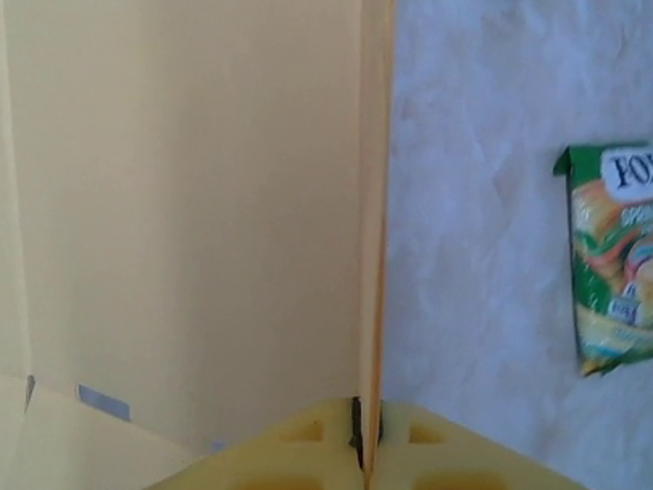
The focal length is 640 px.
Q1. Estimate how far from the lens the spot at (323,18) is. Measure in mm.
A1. 117 millimetres

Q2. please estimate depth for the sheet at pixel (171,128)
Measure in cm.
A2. 15.1 centimetres

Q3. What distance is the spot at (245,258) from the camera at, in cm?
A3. 14.2 centimetres

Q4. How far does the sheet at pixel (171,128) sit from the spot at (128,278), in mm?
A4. 45 millimetres

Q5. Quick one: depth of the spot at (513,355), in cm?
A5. 36.7 centimetres

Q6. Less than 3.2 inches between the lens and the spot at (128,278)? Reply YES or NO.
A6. NO

